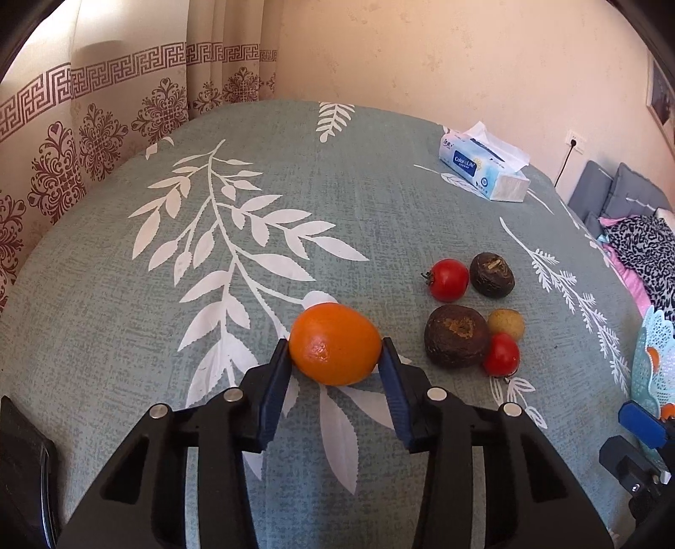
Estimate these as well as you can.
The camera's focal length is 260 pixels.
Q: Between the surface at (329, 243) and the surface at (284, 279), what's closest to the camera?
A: Looking at the surface at (329, 243) and the surface at (284, 279), what sits nearer the lens is the surface at (284, 279).
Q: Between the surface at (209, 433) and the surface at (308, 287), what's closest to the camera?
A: Looking at the surface at (209, 433) and the surface at (308, 287), what sits nearer the lens is the surface at (209, 433).
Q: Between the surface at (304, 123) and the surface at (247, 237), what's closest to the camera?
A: Looking at the surface at (304, 123) and the surface at (247, 237), what sits nearer the lens is the surface at (247, 237).
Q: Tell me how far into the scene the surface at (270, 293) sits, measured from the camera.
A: The z-distance from the camera to the surface at (270, 293) is 0.154 metres.
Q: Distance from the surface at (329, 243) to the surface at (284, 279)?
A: Straight-line distance, the surface at (284, 279) to the surface at (329, 243): 0.047 metres.
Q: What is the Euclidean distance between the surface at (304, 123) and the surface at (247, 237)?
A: The surface at (304, 123) and the surface at (247, 237) sit about 0.276 metres from each other.
